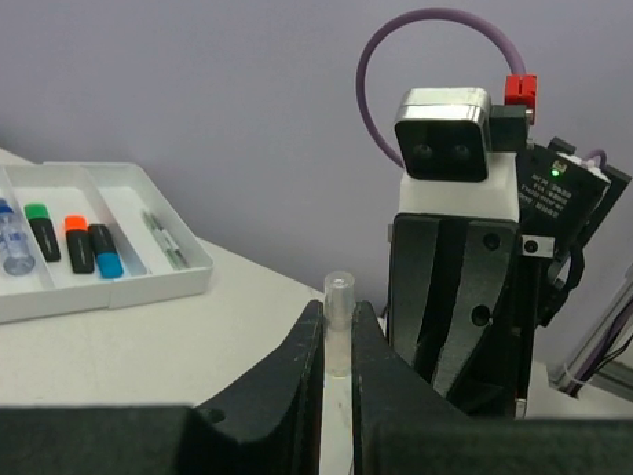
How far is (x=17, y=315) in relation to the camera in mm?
580

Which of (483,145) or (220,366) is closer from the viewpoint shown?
(483,145)

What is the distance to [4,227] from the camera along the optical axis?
2.177ft

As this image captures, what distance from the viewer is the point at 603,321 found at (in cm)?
73.4

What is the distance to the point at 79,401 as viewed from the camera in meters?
0.528

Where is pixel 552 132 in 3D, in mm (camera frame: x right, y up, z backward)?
(307, 136, -674)

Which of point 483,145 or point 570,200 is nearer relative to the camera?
point 483,145

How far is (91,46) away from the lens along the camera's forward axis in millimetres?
803

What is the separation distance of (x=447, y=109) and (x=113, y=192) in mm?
716

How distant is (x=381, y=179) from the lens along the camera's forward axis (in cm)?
76.4

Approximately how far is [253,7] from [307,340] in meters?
0.688

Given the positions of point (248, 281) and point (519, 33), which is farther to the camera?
point (248, 281)

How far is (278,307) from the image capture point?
74.5 cm

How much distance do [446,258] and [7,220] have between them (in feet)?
1.989

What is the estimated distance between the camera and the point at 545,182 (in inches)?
11.61

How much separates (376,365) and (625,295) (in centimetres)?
74.1

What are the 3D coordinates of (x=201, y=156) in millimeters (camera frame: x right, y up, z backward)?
(-171, 122, -827)

